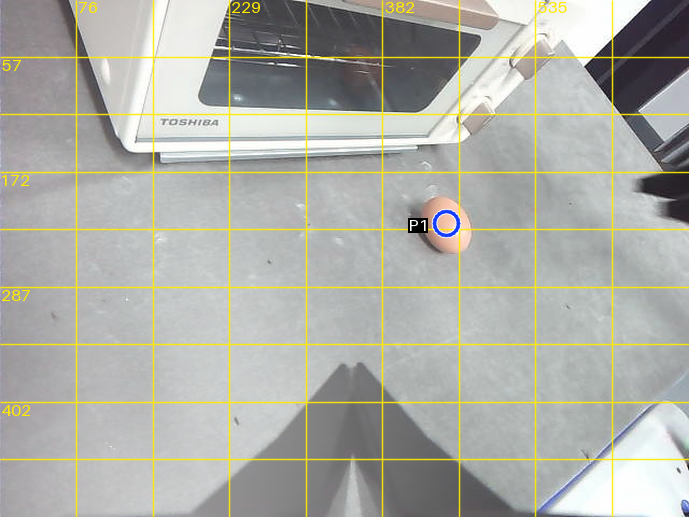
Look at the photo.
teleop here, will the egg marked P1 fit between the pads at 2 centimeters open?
Nope

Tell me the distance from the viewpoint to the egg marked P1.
It's roughly 46.9 centimeters from the lens.

